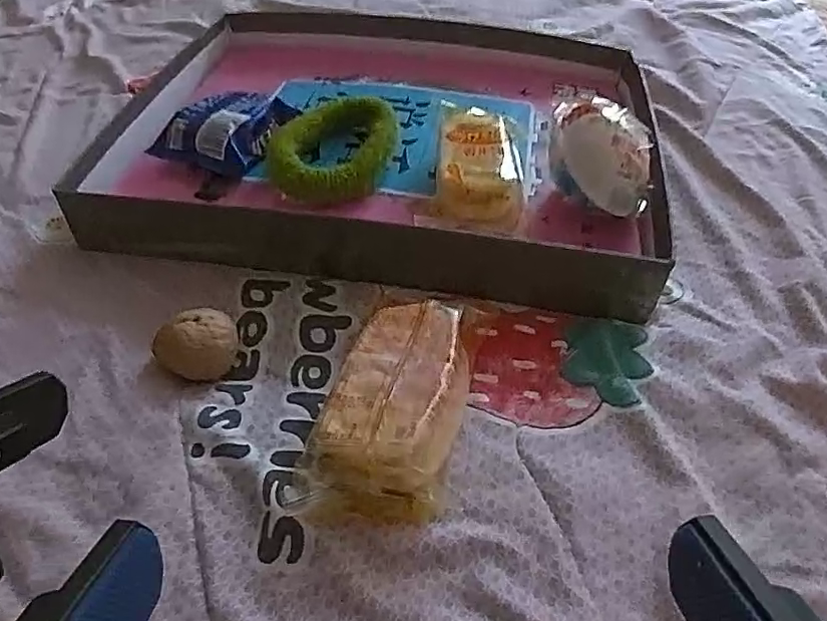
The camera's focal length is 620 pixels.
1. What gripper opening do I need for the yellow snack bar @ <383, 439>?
4.4 cm
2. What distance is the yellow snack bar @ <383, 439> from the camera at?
18.6 cm or so.
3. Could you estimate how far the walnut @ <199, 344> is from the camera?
Depth: 22.9 cm.
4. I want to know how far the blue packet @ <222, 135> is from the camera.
Around 30.1 cm.
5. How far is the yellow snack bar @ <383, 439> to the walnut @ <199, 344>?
Just about 9.1 cm.
